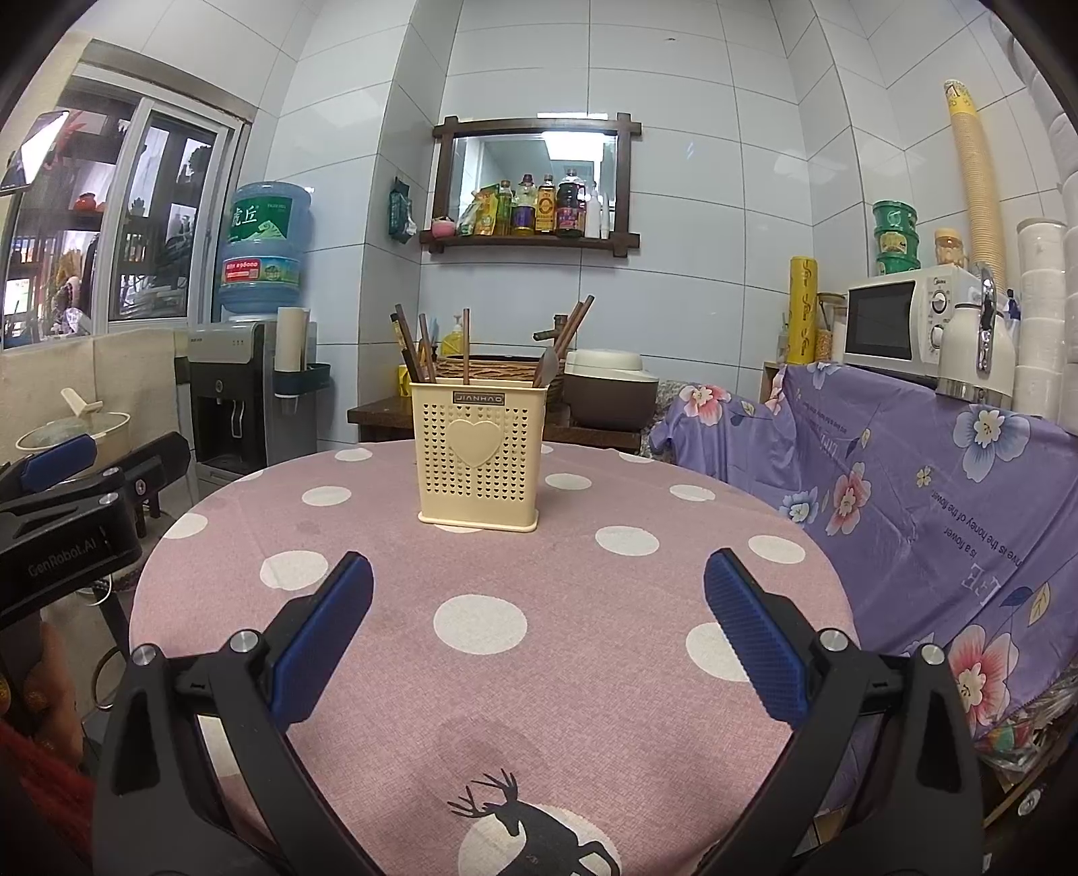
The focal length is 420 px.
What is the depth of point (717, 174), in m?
1.19
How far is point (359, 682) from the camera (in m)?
0.21
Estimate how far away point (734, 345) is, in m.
1.33
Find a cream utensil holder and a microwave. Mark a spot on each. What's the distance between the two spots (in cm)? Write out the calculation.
Cream utensil holder: at (477, 433), depth ≈ 41.3 cm
Microwave: at (884, 317), depth ≈ 71.8 cm
Offset across the image ≈ 95.6 cm
Depth offset = 71.8 − 41.3 = 30.5 cm
Distance = √(offset across the image² + depth offset²) = √(95.6² + 30.5²) = 100.3 cm
